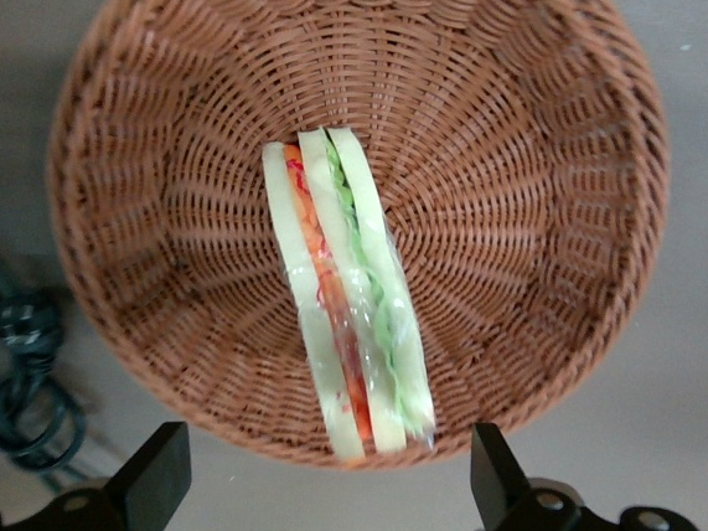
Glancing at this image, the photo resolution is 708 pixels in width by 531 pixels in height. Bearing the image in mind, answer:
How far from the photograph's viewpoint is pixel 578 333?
10.22 inches

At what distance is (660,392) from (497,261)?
0.18 meters

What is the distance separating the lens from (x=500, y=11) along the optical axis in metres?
0.21

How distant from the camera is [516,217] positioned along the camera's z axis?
269mm

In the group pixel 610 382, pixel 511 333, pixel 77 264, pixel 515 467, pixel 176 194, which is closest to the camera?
pixel 515 467

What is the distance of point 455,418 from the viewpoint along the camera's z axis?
29.2 centimetres

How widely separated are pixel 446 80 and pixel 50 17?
197mm

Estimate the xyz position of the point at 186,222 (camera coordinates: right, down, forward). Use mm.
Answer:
(-94, -24, 274)

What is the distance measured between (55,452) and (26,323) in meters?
0.12

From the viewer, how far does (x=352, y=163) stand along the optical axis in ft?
0.75

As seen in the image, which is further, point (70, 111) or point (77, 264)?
point (77, 264)

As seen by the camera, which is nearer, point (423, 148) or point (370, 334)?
point (370, 334)

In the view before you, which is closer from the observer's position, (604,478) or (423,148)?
(423,148)

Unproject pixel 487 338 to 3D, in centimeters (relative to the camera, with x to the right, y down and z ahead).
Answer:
(8.5, 4.6, 30.1)

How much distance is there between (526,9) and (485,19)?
21 mm

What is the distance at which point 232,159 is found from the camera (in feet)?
0.85

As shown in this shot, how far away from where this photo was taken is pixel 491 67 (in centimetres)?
23.7

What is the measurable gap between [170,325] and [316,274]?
11.7 centimetres

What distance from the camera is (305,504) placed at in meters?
0.39

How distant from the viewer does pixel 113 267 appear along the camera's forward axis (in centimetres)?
25.3

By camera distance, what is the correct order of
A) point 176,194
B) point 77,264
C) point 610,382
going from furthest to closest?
point 610,382
point 176,194
point 77,264

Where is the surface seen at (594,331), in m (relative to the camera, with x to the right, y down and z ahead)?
(0.128, 0.035, 0.251)

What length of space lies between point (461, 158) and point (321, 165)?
0.08 metres
